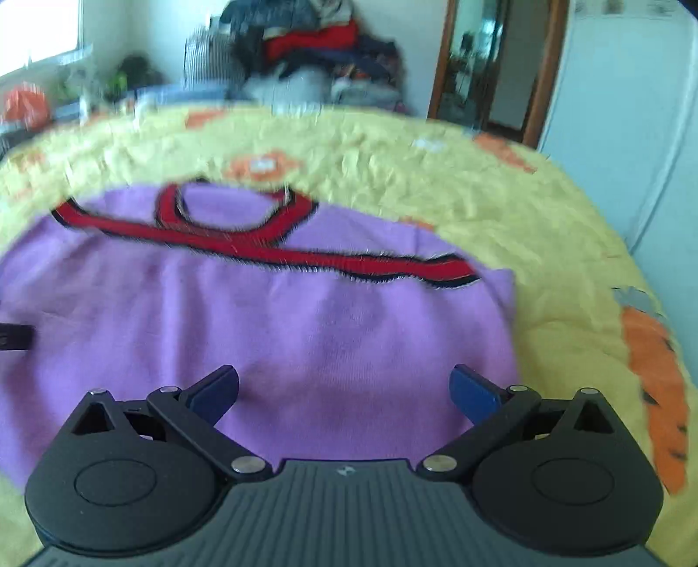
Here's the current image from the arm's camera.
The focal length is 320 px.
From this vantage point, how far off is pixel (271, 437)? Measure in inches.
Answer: 5.5 in
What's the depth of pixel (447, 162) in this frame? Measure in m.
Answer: 0.417 m
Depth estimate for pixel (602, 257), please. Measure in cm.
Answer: 28.8 cm
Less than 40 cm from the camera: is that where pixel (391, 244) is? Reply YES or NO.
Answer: YES
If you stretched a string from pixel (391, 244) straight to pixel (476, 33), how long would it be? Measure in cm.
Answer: 417.4 cm
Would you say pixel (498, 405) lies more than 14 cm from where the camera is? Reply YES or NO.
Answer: NO
